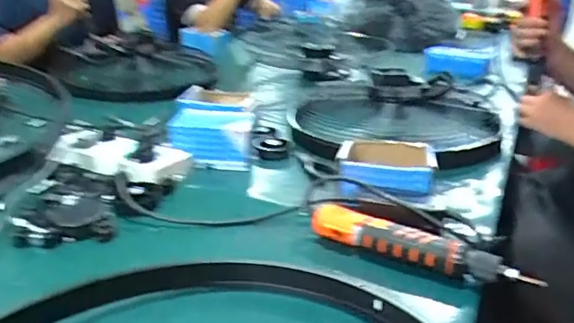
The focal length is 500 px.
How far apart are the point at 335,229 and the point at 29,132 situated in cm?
72.0

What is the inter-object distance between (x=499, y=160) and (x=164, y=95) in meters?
0.785

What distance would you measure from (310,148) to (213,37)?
3.122 ft

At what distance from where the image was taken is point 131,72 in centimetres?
136.7

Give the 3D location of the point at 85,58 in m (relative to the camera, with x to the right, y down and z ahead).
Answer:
(-0.515, -0.263, 1.296)

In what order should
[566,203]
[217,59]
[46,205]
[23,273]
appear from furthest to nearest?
[217,59]
[566,203]
[46,205]
[23,273]

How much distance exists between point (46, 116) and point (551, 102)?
990 mm

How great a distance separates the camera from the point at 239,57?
184.8 cm

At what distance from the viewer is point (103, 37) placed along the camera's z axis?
1.561 meters

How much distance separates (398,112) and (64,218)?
0.607 meters

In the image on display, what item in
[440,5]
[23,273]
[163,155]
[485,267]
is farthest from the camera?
[440,5]

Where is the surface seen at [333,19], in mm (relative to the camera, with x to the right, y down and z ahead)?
(198, -607, 2125)

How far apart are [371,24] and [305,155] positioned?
1231 mm

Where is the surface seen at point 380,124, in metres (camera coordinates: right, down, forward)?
(0.180, -0.071, 0.954)

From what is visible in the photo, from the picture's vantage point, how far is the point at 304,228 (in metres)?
0.661

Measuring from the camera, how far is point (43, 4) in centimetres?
147.3

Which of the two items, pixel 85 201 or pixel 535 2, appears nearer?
pixel 85 201

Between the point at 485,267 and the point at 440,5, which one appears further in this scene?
the point at 440,5

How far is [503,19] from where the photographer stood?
2.171 m

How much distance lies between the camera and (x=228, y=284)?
55.4 centimetres

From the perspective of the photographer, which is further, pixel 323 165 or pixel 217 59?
pixel 217 59

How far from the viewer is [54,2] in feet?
4.744

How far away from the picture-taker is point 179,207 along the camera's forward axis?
2.334 ft
